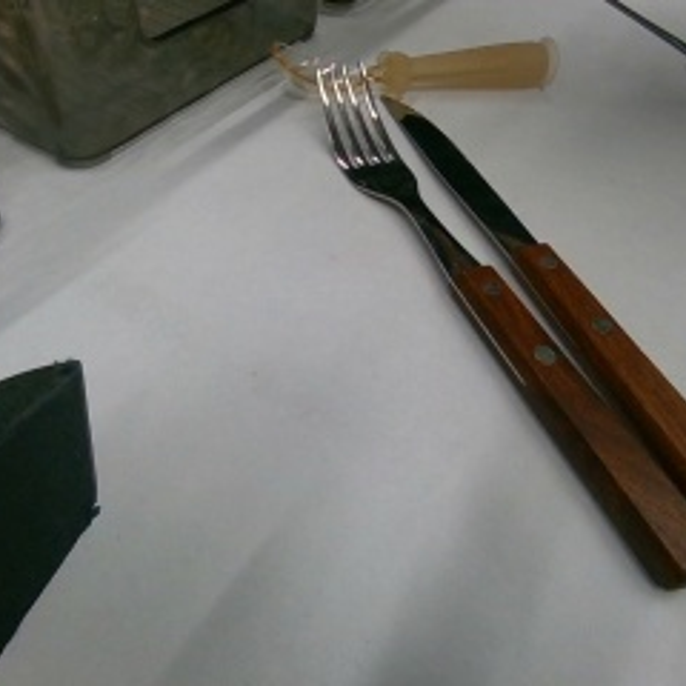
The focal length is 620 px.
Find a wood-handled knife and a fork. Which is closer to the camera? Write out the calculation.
Wood-handled knife: at (664, 415), depth: about 15.2 cm
Fork: at (678, 555), depth: about 12.8 cm
Depths: 12.8 < 15.2
Closer to the camera: fork
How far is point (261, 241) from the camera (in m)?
0.20
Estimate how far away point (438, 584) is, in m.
0.13
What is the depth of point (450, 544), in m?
0.14
